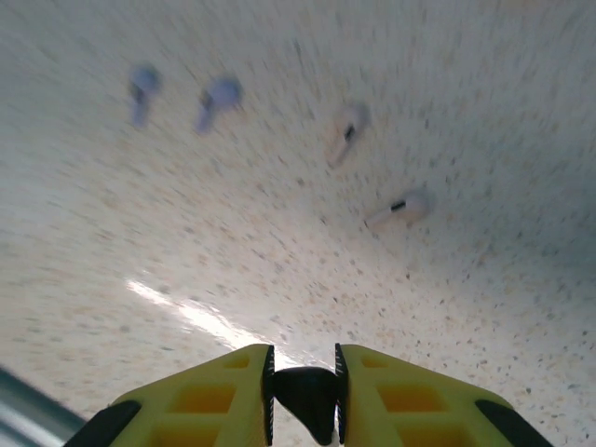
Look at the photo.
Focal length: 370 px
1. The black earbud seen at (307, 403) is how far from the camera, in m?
about 0.093 m
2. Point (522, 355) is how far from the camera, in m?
about 0.186 m
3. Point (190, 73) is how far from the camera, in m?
about 0.210 m
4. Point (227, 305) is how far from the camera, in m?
about 0.209 m
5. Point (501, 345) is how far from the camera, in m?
about 0.187 m
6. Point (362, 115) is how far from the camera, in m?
about 0.196 m
